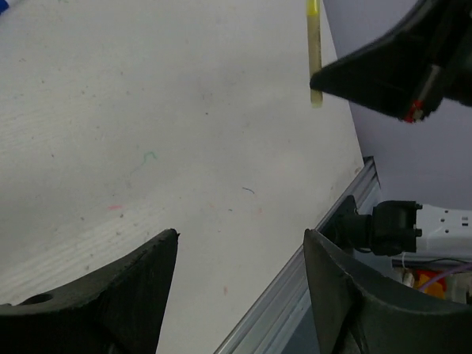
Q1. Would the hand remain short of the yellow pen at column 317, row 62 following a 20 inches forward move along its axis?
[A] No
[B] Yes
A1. [A]

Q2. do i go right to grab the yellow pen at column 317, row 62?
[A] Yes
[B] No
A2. [A]

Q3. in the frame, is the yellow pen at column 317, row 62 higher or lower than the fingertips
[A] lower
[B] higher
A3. [B]

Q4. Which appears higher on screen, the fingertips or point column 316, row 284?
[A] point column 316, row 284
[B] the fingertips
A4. [B]

